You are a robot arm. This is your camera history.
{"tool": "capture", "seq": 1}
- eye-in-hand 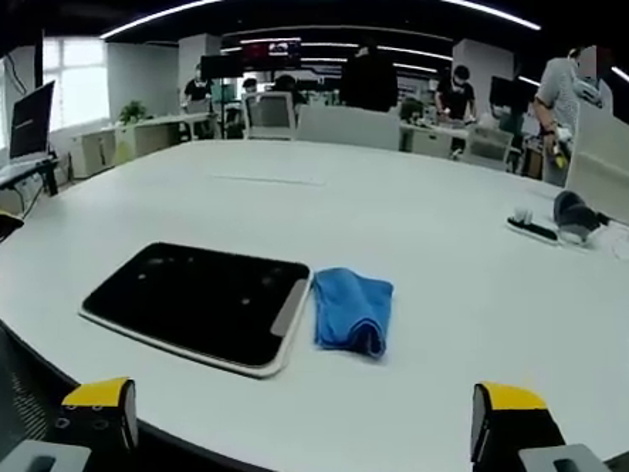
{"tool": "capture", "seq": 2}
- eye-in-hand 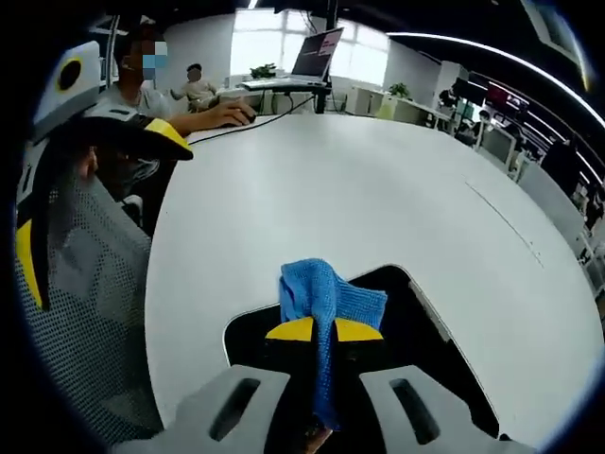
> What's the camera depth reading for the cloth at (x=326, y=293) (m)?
0.12
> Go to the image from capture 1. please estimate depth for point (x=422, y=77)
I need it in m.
5.38
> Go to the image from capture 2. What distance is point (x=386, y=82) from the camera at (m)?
3.95
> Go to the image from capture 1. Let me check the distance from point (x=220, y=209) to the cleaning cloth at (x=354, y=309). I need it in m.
0.35
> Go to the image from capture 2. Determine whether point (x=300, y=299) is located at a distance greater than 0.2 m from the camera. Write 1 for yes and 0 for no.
0
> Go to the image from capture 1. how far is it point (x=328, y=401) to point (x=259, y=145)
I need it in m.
1.09
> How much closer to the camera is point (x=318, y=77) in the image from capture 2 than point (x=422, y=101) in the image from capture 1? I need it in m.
2.81
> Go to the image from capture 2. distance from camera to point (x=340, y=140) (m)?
0.41
